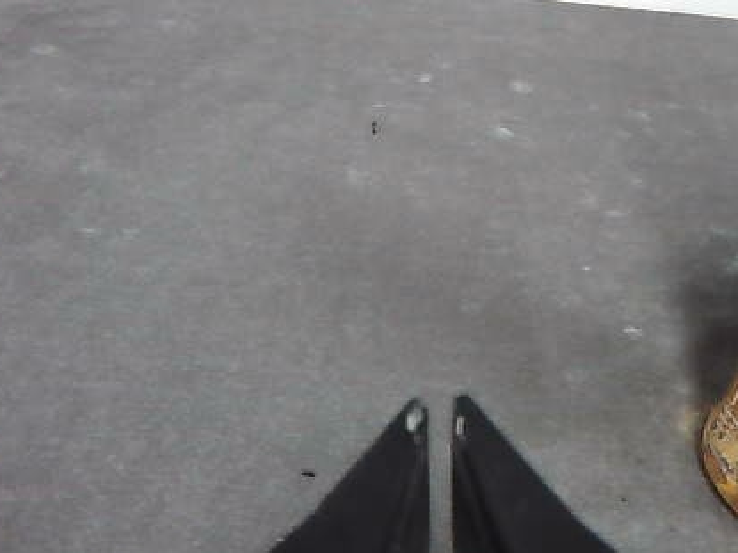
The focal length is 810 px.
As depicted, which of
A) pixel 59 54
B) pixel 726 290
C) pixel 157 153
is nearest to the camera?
pixel 726 290

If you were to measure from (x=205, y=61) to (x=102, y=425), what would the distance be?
0.307 meters

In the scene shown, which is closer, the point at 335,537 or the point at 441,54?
the point at 335,537

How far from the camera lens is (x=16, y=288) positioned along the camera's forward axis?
1.086 ft

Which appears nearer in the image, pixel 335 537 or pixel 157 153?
pixel 335 537

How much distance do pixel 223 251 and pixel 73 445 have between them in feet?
0.368

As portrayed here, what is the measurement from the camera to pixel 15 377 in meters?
0.293

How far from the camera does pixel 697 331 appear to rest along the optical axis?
0.331 metres

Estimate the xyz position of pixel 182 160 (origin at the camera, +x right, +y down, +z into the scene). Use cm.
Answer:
(-9.4, -5.9, 41.8)

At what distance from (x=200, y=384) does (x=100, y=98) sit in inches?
9.42

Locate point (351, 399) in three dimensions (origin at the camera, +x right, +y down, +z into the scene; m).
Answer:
(-0.006, 0.043, 0.291)

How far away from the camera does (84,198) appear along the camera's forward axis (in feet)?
1.260

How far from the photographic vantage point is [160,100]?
47.1 cm

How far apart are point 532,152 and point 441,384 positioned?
0.199 metres

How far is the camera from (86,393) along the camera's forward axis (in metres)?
0.288

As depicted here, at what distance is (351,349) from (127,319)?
0.086 meters

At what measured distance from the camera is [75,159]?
0.412 m

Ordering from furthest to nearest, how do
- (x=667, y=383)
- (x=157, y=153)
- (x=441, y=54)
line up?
(x=441, y=54) > (x=157, y=153) > (x=667, y=383)

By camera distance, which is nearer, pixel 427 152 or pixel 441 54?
pixel 427 152

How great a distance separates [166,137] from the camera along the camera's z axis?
43.6cm

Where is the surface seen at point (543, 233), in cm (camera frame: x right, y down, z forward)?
(8.4, -2.0, 38.3)

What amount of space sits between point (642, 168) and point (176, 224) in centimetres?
25.4

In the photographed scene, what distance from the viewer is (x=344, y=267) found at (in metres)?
0.353
